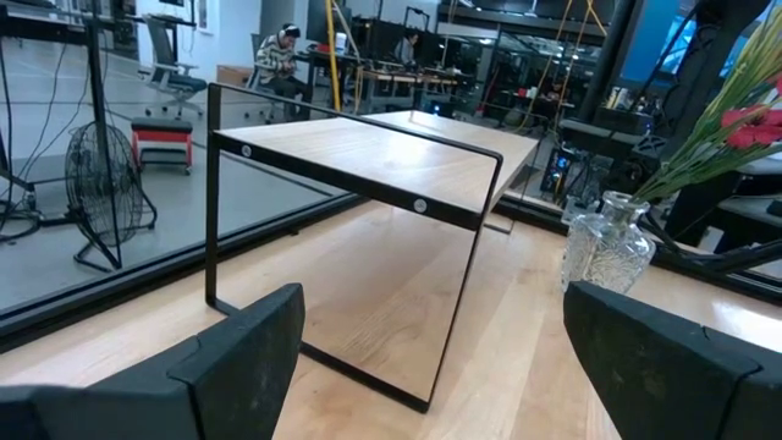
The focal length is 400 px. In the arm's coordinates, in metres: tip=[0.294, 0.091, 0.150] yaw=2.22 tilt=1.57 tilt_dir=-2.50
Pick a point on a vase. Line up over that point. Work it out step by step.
Vase: at (609, 251)
Spot straight below the gripper: below the picture
Error right in the picture ≈ 0.228 m
Error up in the picture ≈ 0.273 m
Picture right, in the arm's axes = (cos(yaw), sin(yaw)) = (cos(2.22), sin(2.22)) = (-0.605, 0.797)
Picture up, in the arm's axes = (-sin(yaw), cos(yaw)) = (-0.797, -0.605)
Move = error right * picture right + error up * picture up = 0.228 * (-0.605, 0.797) + 0.273 * (-0.797, -0.605) = (-0.356, 0.017) m
Target = tip + move = (0.294, 0.091) + (-0.356, 0.017) = (-0.062, 0.108) m
Distance to move = sqrt((-0.356)^2 + 0.017^2) = 0.356 m
Lined up to begin with (within 0.02 m)? 0.356 >= 0.02, so no
